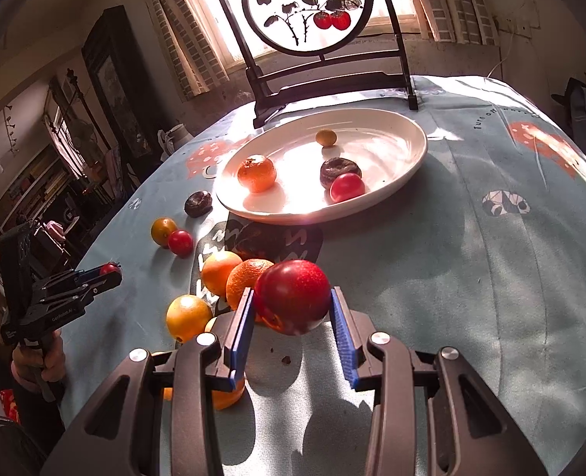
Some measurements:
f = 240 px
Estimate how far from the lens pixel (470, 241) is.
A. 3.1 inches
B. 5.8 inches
B. 5.8 inches
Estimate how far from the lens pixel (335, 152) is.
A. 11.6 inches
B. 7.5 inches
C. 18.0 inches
A. 11.6 inches
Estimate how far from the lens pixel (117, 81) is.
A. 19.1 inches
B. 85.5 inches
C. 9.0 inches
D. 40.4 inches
D. 40.4 inches
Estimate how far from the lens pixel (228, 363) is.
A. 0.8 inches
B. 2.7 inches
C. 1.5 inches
B. 2.7 inches
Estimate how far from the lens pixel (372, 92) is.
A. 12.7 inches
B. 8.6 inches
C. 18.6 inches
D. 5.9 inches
C. 18.6 inches
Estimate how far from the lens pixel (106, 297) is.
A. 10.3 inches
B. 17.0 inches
A. 10.3 inches
